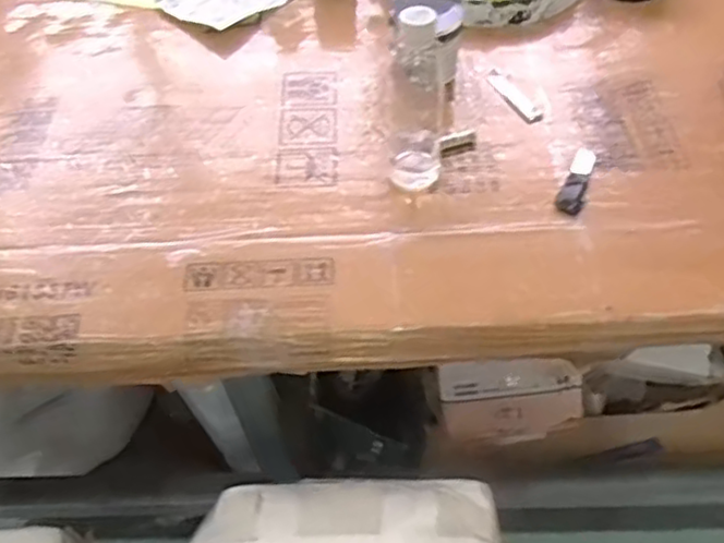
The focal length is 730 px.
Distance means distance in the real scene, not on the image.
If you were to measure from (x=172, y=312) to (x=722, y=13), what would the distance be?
29.33 inches

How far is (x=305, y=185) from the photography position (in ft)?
2.427

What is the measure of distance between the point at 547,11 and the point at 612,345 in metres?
0.488

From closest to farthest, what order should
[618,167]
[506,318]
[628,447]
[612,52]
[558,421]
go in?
[506,318], [618,167], [612,52], [558,421], [628,447]

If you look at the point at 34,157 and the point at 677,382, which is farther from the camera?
the point at 677,382

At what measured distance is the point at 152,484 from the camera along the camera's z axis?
1201 millimetres

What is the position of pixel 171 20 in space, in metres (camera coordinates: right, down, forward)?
(-0.235, -0.310, 0.896)

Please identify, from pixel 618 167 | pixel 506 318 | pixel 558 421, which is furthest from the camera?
pixel 558 421

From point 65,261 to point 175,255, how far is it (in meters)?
0.101

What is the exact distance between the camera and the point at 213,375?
2.144 ft

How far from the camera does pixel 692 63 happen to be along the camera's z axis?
0.840 meters

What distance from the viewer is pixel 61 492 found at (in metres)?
1.039

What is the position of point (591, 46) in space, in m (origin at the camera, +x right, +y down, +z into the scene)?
(0.277, -0.272, 0.877)

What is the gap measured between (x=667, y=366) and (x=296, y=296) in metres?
0.722

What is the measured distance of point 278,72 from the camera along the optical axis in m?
0.845

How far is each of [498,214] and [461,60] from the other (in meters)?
0.239

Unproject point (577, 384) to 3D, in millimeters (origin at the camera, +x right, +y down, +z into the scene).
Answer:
(290, 152, 979)

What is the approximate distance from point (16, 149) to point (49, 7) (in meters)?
0.256

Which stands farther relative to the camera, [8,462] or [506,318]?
[8,462]

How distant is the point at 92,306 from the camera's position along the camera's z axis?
2.123ft

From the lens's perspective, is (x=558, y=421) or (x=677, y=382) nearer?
(x=558, y=421)

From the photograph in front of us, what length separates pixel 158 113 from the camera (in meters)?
0.803

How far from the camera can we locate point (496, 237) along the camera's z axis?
0.696m
